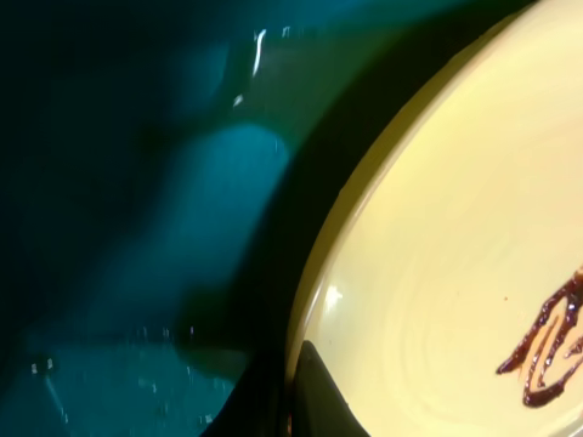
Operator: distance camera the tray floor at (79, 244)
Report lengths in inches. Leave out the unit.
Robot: 3.2
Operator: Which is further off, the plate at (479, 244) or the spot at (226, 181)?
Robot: plate at (479, 244)
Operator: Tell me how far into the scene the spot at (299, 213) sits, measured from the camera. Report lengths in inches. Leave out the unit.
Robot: 3.7
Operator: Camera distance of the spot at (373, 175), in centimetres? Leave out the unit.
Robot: 8.9
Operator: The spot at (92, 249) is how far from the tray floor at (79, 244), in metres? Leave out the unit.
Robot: 0.003
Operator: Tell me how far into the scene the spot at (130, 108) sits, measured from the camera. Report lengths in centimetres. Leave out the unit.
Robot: 7.4
